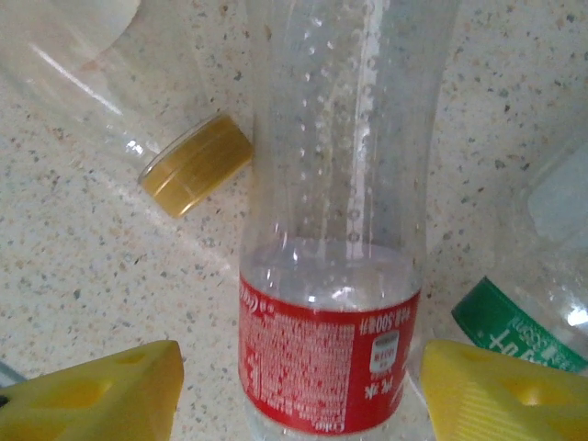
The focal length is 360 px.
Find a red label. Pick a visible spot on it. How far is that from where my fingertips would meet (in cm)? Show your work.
Where the fingertips would meet: at (300, 357), depth ≈ 9.3 cm
Red label: at (331, 359), depth ≈ 10.3 cm
Ahead = object depth − fingertip depth = 10.3 − 9.3 = 1.0 cm
Right of the fingertips ≈ 0.9 cm
Down from the fingertips ≈ 0.4 cm
Straight-line distance = √(ahead² + right² + down²) = √(1.0² + 0.9² + 0.4²) = 1.4 cm
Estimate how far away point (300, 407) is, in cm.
10.9
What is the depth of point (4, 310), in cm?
18.3
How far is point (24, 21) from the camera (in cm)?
14.9
